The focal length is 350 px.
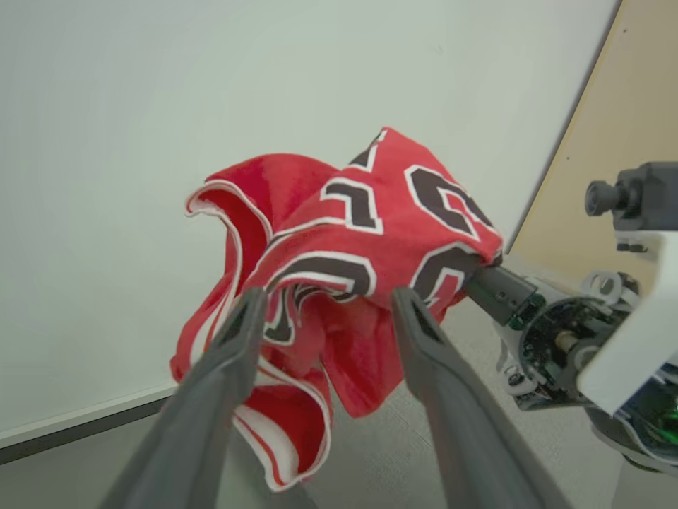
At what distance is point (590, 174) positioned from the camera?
4.473 feet

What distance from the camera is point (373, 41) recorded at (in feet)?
2.292

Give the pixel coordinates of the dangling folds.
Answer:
(361, 232)

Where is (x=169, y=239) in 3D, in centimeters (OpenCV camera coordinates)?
(-28.9, -2.7, 57.4)

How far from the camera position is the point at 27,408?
511mm

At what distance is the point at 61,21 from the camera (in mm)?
381

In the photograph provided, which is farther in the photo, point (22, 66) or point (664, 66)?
point (664, 66)

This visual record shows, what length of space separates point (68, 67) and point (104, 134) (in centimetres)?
8.5

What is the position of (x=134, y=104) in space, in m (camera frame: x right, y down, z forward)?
(-0.284, -0.208, 0.465)

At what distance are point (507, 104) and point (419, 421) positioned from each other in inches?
42.54

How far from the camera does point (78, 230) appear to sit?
18.67 inches

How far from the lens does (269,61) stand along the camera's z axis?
573mm

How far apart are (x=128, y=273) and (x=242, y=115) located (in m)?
0.323

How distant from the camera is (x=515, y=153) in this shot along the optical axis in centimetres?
133.3

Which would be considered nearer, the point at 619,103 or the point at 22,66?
the point at 22,66

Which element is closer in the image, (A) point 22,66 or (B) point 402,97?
(A) point 22,66

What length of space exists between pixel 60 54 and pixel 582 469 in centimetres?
81.7

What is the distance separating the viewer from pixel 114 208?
0.496 metres
